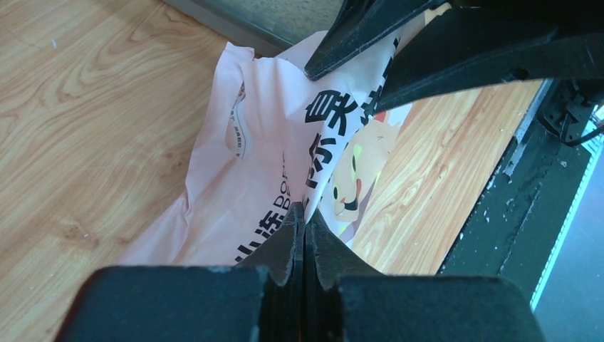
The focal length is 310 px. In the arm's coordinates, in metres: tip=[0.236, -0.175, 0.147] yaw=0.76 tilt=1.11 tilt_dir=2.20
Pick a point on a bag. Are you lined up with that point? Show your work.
Bag: pixel (292, 144)
Going straight down, the gripper lands at: (304, 210)
Error right in the picture ≈ -0.009 m
Error up in the picture ≈ 0.029 m
Picture right, in the arm's axes = (cos(yaw), sin(yaw)) = (cos(0.76), sin(0.76)) = (0.725, 0.689)
Picture up, in the arm's axes = (-sin(yaw), cos(yaw)) = (-0.689, 0.725)
Move = error right * picture right + error up * picture up = -0.009 * (0.725, 0.689) + 0.029 * (-0.689, 0.725) = (-0.027, 0.015) m
New position = tip + move = (0.236, -0.175) + (-0.027, 0.015) = (0.209, -0.160) m
Distance to move = sqrt((-0.027)^2 + 0.015^2) = 0.031 m
Lined up (within 0.02 m)? 0.031 >= 0.02, so no
